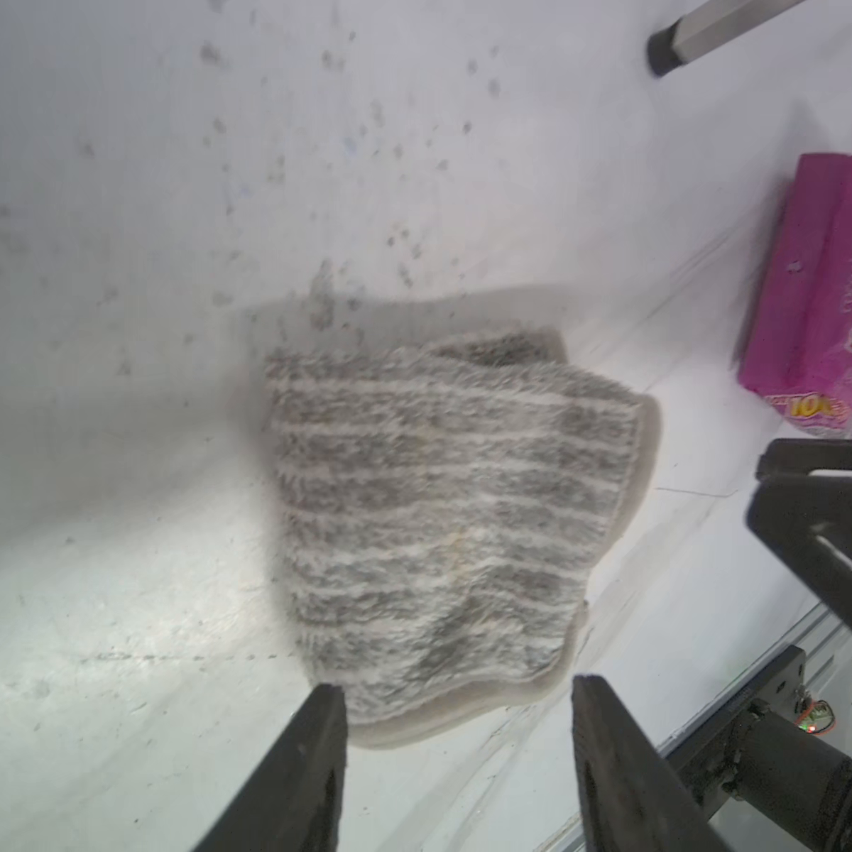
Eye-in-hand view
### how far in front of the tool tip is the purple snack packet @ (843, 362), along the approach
approximately 7.0 inches

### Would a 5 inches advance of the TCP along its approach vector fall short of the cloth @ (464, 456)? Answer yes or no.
no

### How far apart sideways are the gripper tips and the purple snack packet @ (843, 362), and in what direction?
right: 8.5 inches

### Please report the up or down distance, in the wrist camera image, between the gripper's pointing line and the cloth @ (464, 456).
up: 0.4 inches

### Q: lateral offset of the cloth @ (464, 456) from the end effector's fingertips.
right: 0.4 inches

